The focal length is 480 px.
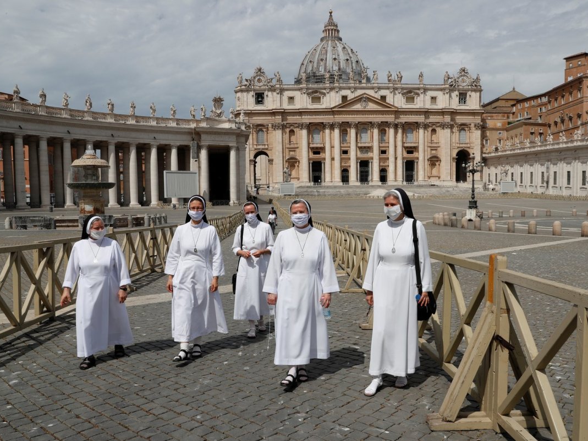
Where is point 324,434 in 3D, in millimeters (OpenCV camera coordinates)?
(260, 1804, 4068)

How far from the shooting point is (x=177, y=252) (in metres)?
6.42

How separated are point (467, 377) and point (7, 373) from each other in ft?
16.5

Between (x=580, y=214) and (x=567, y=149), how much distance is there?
117 ft

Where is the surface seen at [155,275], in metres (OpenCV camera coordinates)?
(-3.57, 1.41, 12.59)

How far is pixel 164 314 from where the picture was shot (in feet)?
27.6

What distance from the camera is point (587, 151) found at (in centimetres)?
6201

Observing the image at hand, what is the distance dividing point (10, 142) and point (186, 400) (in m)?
46.9

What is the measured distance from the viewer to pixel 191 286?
626 centimetres

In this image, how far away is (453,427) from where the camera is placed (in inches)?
159

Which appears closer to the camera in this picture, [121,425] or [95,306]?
[121,425]

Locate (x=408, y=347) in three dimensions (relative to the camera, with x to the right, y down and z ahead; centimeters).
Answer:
(115, 128, 482)

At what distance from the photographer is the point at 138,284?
11296 millimetres

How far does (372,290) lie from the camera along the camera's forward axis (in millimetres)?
5138

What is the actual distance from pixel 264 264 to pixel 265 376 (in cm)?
213

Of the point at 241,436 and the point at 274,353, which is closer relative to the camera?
the point at 241,436

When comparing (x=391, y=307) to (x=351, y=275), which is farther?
(x=351, y=275)

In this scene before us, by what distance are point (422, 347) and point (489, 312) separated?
2343 millimetres

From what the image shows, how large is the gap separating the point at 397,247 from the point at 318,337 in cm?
138

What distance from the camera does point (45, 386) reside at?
5.24 m

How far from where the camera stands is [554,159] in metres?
69.4

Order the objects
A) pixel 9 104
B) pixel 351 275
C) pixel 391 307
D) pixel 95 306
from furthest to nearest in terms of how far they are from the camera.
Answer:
pixel 9 104
pixel 351 275
pixel 95 306
pixel 391 307

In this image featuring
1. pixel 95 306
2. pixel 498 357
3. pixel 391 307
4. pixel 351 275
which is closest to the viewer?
pixel 498 357
